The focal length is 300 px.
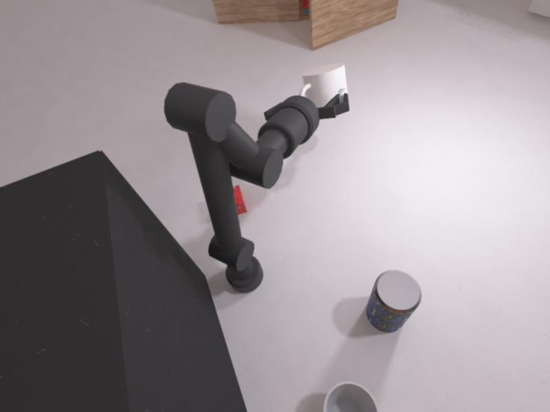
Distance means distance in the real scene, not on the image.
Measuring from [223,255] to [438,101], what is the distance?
0.741m

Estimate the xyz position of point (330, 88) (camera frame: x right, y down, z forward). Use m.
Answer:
(0.115, -0.243, 0.627)

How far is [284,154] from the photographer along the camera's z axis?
468mm

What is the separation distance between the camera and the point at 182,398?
0.269m

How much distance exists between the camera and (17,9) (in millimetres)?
1791

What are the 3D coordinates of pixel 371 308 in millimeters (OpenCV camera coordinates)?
(156, 166, 489)

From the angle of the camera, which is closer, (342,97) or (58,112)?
(342,97)

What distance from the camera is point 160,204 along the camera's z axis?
762 mm

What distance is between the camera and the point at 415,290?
1.437 feet

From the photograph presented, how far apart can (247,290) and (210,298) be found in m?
0.073

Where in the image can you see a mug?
[323,83]

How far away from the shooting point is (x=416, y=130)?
78.8cm

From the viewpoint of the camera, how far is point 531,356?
475mm

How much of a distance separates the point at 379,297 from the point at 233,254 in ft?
0.756

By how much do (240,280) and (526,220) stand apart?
1.903 ft

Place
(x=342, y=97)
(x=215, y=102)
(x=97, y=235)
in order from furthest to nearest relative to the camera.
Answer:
(x=342, y=97) > (x=215, y=102) > (x=97, y=235)

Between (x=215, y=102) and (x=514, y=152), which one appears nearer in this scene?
(x=215, y=102)

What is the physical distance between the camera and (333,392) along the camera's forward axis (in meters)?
0.419

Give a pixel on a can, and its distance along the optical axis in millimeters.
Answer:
[392, 300], 435 millimeters
